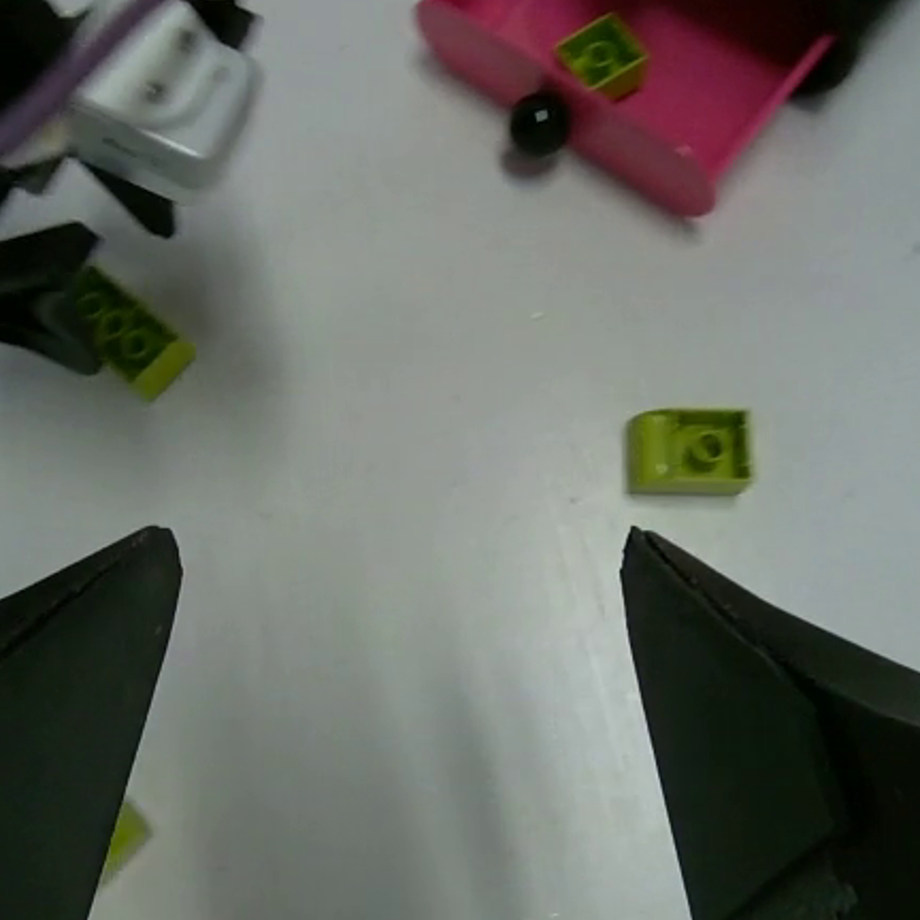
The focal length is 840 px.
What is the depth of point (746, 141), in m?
0.366
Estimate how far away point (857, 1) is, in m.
0.353
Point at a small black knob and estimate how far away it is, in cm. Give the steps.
Location: (541, 120)
Opposite edges: (539, 92), (539, 156)
Apparent size = 156 - 92 = 64 px
Physical size ~ 2.9 cm
Depth = focal length * physical size / apparent size = 840 * 2.9 / 64 = 38.1 cm
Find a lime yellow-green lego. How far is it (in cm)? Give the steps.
Location: (601, 52)
Opposite edges: (585, 28), (627, 92)
Apparent size = sqrt((627 - 585)**2 + (92 - 28)**2) = 77 px
Physical size ~ 3.9 cm
Depth = focal length * physical size / apparent size = 840 * 3.9 / 77 = 42.5 cm
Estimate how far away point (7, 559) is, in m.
0.377
